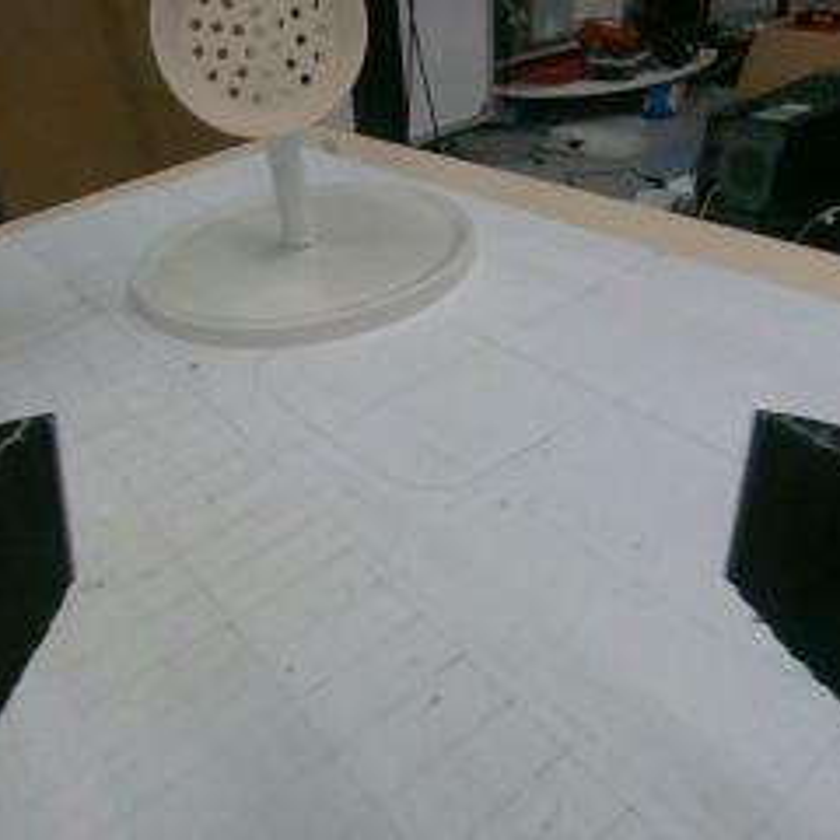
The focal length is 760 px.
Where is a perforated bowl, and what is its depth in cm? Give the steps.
Pixel: (260, 57)
Endpoints: (162, 68), (358, 68)
Apparent size = 358 - 162 = 196 px
True size: about 9.5 cm
Distance = focal length * true size / apparent size = 760 * 9.5 / 196 = 36.8 cm
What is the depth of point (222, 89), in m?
0.370
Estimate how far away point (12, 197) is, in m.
1.978
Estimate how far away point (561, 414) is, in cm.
31.1
